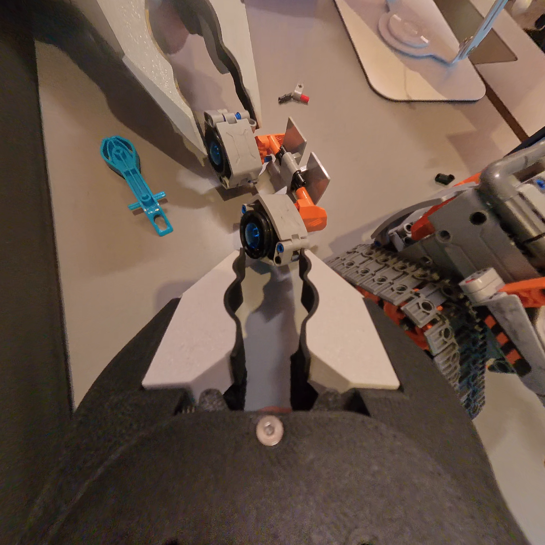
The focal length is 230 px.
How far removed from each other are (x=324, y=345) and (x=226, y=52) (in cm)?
18.4

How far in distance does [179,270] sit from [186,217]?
0.046 metres

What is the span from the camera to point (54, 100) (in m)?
0.201

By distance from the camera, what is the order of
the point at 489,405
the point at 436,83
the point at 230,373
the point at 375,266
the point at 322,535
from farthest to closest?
the point at 436,83
the point at 489,405
the point at 375,266
the point at 230,373
the point at 322,535

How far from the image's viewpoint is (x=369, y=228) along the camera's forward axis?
212 mm

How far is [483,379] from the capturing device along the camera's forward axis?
125mm

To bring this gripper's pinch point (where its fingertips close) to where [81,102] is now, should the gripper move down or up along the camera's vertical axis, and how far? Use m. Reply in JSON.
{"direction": "up", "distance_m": 0.138}

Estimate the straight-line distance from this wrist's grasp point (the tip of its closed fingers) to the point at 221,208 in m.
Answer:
0.073

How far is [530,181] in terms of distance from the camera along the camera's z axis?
0.089 meters

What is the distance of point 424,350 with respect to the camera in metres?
0.127

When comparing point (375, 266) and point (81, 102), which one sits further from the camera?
point (81, 102)

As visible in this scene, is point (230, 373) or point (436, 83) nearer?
point (230, 373)

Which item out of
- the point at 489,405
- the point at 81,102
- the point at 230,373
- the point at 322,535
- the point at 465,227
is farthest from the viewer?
the point at 81,102

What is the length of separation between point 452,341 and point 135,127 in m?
0.281

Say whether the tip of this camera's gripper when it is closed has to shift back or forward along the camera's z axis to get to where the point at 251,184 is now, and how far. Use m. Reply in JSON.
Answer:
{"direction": "forward", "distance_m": 0.054}

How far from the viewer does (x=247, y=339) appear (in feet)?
0.546

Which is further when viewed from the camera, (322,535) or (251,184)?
(251,184)

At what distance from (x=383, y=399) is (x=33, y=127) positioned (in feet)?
0.958

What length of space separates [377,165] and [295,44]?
7.38 inches

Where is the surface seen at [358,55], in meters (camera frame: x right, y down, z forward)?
(0.107, -0.268, 0.283)

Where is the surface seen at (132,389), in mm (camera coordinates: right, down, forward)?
(-37, 31, 61)

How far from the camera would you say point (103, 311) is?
0.516 ft

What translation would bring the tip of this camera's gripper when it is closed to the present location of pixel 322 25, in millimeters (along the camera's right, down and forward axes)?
(64, -304, 143)

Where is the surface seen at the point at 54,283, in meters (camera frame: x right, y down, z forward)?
(-0.147, 0.008, 0.154)

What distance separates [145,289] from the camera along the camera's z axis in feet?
0.545

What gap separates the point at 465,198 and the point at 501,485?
208mm

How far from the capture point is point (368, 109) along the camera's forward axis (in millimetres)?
261
